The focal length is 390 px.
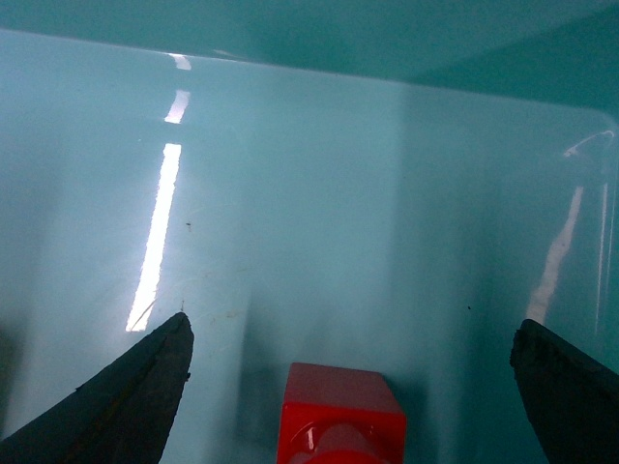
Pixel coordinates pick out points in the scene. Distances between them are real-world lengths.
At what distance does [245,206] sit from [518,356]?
0.092m

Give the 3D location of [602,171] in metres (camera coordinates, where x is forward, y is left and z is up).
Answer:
(0.132, -0.098, 0.024)

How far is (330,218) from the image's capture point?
0.434ft

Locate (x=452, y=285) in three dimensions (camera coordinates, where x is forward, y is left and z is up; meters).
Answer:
(0.131, -0.047, -0.015)

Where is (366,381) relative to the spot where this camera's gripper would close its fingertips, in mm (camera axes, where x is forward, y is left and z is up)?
(20, -7, -20)

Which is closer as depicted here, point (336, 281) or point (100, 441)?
point (100, 441)

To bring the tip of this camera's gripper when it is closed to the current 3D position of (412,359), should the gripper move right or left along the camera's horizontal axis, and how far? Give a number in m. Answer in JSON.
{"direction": "right", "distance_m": 0.024}

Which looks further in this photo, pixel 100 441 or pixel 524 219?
pixel 524 219

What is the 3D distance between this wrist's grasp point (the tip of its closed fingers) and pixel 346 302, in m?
0.030

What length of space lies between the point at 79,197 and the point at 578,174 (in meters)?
0.172

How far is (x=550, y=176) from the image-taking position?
0.133m

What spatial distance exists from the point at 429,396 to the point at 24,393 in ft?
0.444

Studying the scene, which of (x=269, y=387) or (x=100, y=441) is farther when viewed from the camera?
(x=269, y=387)

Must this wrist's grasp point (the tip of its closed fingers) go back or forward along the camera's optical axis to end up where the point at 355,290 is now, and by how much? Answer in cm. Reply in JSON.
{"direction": "forward", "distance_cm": 3.0}

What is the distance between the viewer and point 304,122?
0.133 meters

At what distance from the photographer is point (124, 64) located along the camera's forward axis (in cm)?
13.5

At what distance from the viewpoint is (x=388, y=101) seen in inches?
5.24

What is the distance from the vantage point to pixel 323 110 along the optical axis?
0.133 m

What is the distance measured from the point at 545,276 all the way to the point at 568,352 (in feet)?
0.170

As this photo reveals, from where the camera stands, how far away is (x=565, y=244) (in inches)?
5.20

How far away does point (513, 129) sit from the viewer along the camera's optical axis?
0.133 meters

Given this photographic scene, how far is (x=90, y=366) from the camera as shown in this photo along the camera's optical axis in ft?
0.430

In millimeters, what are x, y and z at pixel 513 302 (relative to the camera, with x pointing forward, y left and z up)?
(131, -67, -20)

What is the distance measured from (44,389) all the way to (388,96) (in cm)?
15.3

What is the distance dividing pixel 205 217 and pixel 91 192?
41mm
